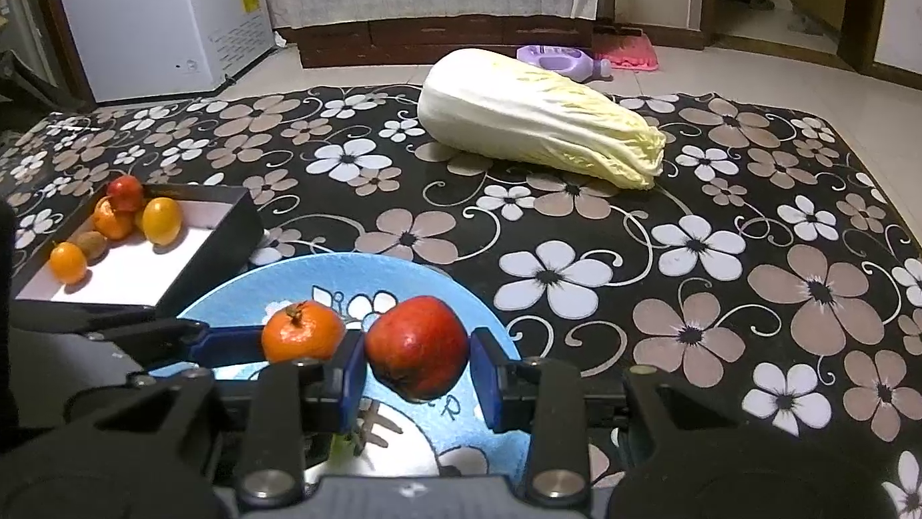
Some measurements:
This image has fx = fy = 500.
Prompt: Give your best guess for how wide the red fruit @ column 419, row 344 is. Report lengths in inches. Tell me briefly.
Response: The span of the red fruit @ column 419, row 344 from edge to edge is 1.2 in.

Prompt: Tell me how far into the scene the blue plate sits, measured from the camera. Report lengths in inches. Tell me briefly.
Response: The camera sees the blue plate at a depth of 8.6 in.

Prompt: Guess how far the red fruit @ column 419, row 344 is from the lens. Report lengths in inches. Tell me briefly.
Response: The camera is separated from the red fruit @ column 419, row 344 by 5.2 in.

